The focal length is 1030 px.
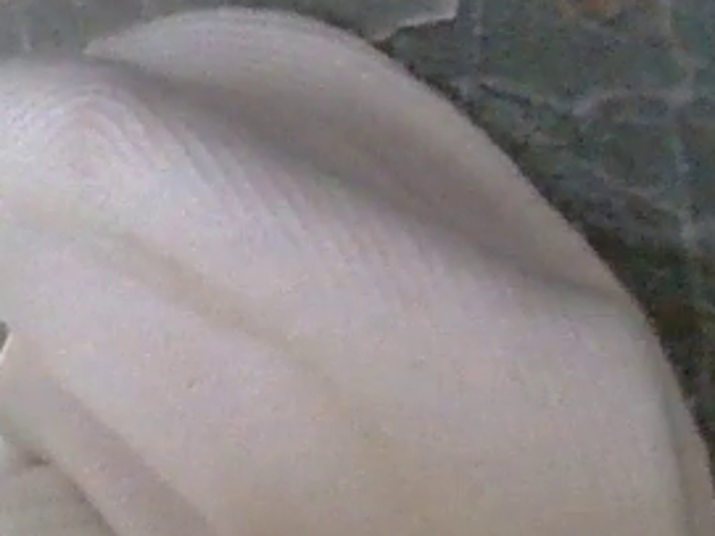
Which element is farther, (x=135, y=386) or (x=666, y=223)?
(x=135, y=386)

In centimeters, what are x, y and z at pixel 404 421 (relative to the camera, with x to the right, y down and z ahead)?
(0.3, 1.1, 7.3)

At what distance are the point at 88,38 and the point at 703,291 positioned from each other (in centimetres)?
6.8

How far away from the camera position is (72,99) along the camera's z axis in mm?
82

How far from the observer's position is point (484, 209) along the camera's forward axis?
7.3 cm

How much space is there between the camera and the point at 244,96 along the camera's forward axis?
0.083m

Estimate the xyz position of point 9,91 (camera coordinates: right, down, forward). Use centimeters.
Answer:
(-2.9, -1.5, 8.7)

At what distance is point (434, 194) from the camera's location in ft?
0.243

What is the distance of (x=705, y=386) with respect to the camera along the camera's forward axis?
0.069 m

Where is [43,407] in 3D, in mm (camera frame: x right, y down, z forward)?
(-33, 15, 106)

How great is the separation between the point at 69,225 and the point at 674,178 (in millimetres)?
49

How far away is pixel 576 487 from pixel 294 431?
0.075 ft

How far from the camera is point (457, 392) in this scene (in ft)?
0.231

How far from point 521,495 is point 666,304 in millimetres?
16

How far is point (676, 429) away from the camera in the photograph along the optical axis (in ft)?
0.223

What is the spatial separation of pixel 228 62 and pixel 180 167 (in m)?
0.013

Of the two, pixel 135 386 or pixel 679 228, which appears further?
pixel 135 386

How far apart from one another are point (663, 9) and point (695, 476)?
1.19 inches

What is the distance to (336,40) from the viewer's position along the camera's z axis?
8.1 centimetres

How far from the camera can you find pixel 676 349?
70 millimetres
